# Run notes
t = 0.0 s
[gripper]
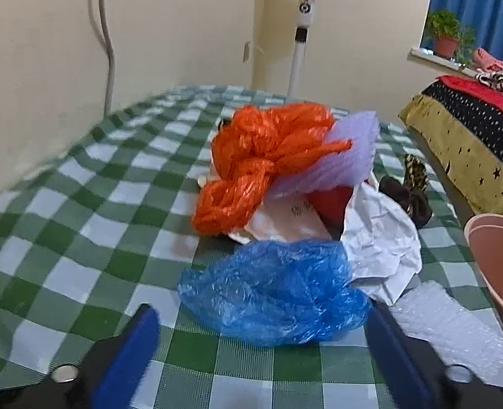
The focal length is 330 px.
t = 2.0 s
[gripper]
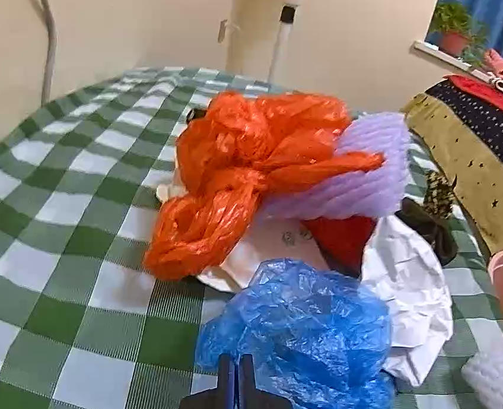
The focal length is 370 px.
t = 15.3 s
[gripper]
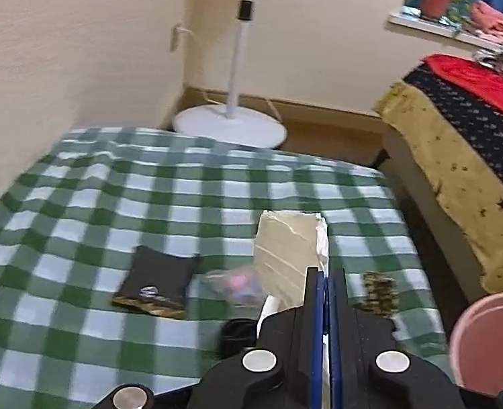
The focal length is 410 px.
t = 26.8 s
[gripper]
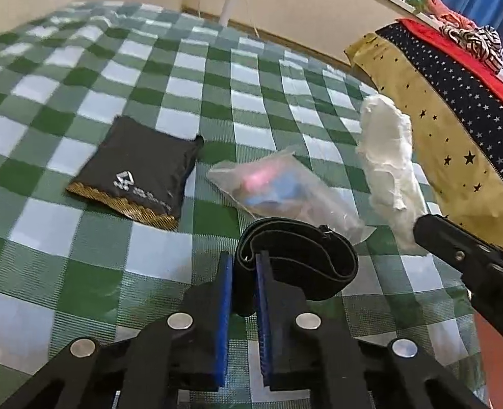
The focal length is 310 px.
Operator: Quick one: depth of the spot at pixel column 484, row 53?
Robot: 631mm
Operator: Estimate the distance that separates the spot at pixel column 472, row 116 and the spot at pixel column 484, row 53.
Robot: 385mm
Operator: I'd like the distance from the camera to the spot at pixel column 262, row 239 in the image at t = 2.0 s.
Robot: 231mm
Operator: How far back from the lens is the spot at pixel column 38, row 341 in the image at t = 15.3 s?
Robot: 278mm
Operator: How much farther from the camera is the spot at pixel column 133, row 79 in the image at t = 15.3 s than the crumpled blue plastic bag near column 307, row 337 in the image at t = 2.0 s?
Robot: 776mm
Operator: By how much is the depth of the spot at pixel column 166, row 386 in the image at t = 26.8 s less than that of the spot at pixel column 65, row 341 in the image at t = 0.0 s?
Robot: 100mm
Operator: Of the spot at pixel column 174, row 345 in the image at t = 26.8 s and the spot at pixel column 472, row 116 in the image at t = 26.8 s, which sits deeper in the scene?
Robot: The spot at pixel column 472, row 116 in the image at t = 26.8 s
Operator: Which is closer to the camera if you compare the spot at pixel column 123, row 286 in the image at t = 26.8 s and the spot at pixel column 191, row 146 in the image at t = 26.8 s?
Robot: The spot at pixel column 123, row 286 in the image at t = 26.8 s
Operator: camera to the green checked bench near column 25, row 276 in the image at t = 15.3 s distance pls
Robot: 326mm
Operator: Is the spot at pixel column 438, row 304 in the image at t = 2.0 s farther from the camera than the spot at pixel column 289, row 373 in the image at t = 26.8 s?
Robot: Yes
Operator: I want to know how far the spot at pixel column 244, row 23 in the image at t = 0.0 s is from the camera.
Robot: 1098mm
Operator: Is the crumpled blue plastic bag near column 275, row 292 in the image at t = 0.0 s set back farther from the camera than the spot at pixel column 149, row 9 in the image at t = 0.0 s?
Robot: No
